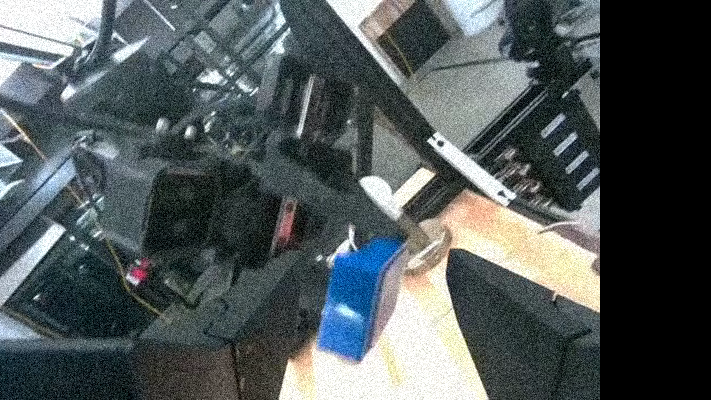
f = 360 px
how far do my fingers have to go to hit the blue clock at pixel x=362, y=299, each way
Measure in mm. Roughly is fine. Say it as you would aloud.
left four millimetres, down seventeen millimetres, forward eight millimetres
